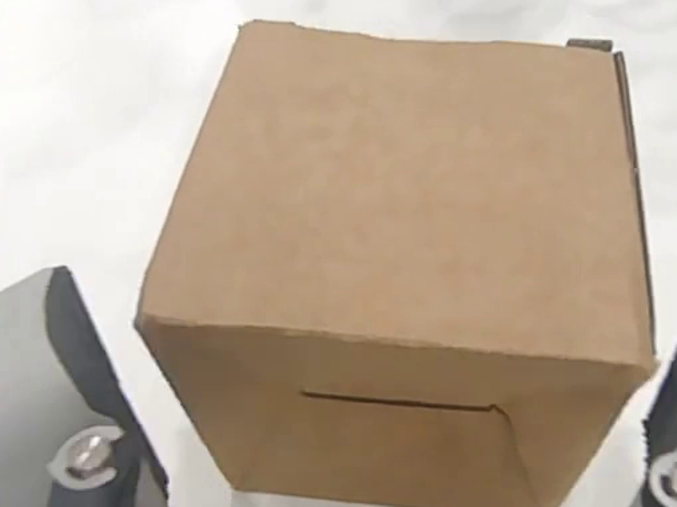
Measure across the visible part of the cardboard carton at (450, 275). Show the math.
True span ≈ 7.9 cm
Edges: (154, 252), (650, 291)
Span in the image = √((650 − 154)² + (291 − 252)²) = 498 px
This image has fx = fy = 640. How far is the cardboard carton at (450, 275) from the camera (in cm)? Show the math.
Distance = focal length × true span ÷ span in the image = 640 × 7.9 ÷ 498 = 10.2 cm
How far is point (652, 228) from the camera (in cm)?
21.6
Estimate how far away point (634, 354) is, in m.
0.09
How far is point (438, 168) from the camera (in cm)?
11.3
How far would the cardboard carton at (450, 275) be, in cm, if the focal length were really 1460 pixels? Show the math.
Distance = focal length × true span ÷ span in the image = 1460 × 7.9 ÷ 498 = 23.2 cm
